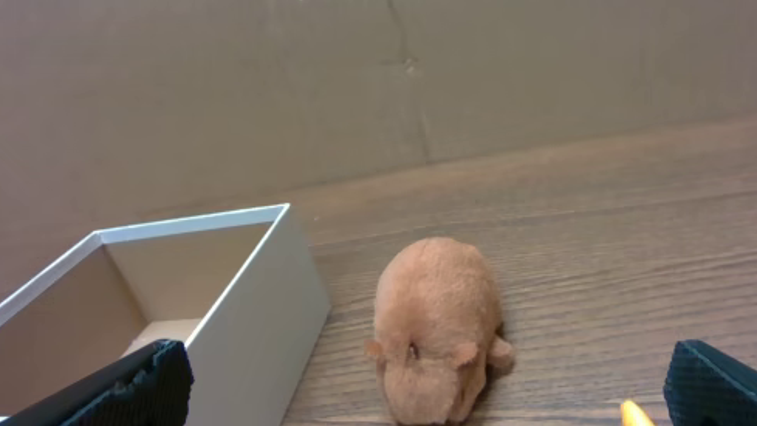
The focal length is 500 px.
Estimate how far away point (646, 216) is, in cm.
43.6
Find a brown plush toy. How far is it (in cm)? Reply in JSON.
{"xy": [434, 347], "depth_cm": 27.1}
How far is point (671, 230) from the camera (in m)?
0.41
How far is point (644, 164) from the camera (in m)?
0.52
